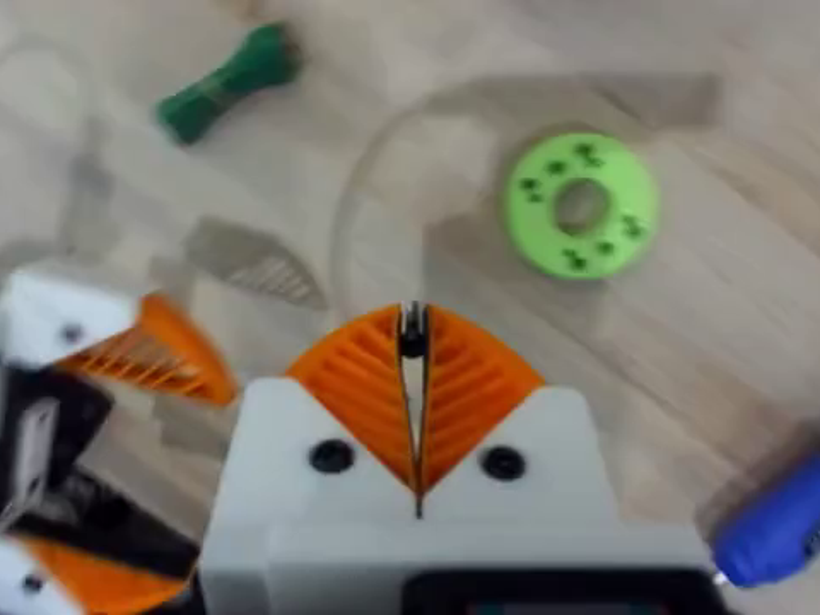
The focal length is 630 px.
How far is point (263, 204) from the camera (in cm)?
41.7
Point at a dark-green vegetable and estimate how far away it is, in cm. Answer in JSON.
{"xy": [226, 84], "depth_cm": 37.8}
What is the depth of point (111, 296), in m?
0.25
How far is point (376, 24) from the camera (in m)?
0.38
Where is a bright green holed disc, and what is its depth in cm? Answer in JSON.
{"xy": [583, 202], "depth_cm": 39.6}
